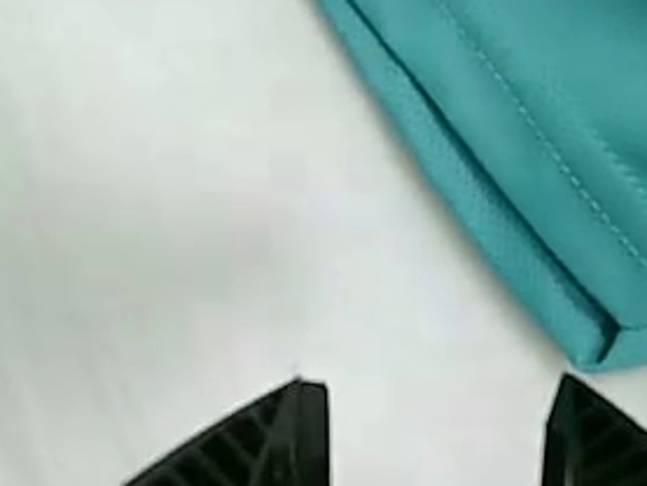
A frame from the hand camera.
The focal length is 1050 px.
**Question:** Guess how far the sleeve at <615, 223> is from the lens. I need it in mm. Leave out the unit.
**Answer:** 170

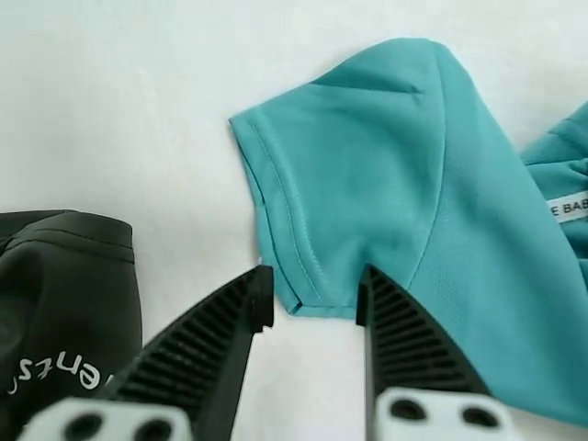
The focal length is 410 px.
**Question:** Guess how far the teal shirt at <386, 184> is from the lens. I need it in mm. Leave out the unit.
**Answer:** 191

